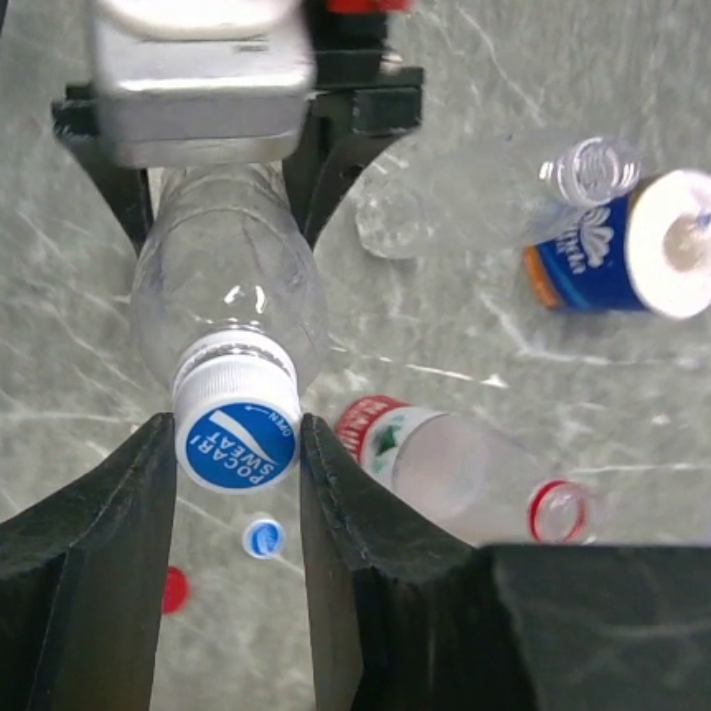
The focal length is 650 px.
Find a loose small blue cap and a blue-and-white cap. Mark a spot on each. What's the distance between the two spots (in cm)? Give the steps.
Loose small blue cap: pixel (263, 536), depth ≈ 46.8 cm
Blue-and-white cap: pixel (238, 434), depth ≈ 13.7 cm
Offset in the image plane ≈ 11.6 cm
Depth offset = 46.8 - 13.7 = 33.1 cm
Total distance = sqrt(offset in the image plane^2 + depth offset^2) = sqrt(11.6^2 + 33.1^2) = 35.1 cm
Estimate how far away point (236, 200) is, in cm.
19.9
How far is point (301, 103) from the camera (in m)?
0.12
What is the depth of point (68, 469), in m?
0.43
